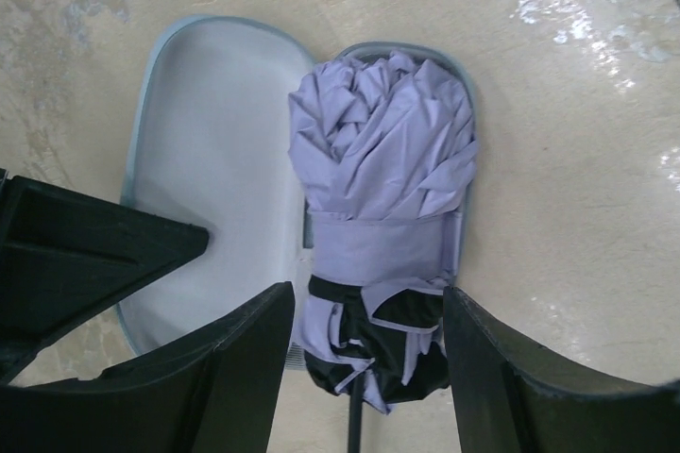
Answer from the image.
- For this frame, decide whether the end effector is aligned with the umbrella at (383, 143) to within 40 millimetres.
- Yes.
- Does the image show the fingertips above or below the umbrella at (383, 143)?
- Below.
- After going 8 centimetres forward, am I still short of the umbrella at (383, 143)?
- No.
